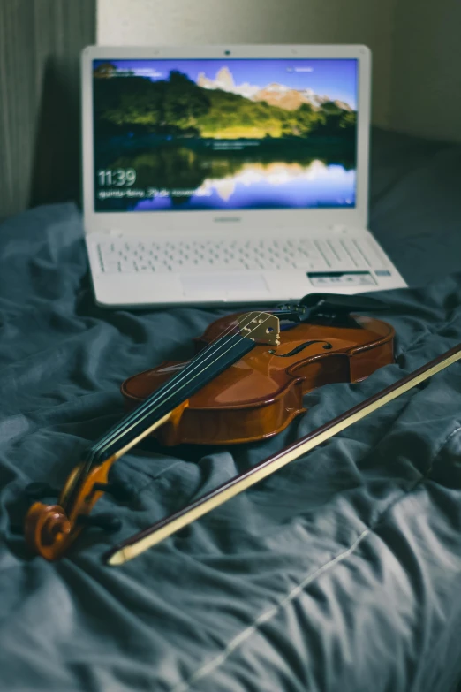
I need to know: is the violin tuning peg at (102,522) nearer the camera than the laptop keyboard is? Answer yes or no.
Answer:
yes
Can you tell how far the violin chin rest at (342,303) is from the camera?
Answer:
roughly 1.5m
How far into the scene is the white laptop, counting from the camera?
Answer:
roughly 1.8m
